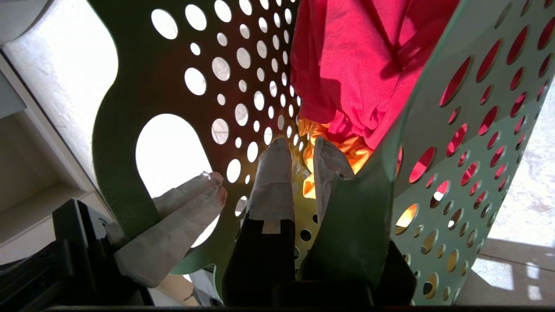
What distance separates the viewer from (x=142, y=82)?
0.415 ft

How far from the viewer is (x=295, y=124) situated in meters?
0.258

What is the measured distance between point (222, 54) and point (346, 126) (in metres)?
0.154

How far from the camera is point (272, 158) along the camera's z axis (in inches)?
4.81

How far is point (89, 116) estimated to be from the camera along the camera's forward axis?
3.586 feet

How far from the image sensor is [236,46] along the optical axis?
0.177 m

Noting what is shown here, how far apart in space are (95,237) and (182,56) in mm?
143

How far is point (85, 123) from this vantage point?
1.162 metres

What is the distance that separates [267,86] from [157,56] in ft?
0.316

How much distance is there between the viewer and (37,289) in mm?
167

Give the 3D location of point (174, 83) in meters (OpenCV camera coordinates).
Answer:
(-0.052, -0.037, 0.140)

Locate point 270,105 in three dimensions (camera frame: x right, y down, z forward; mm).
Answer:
(-7, -40, 219)

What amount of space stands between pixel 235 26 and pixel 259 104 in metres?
0.055

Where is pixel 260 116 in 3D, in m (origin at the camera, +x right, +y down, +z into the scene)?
(-0.014, -0.030, 0.209)

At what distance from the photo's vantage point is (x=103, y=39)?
2.486 feet

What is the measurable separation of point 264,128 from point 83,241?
0.147 m

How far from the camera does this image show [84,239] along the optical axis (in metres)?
0.187
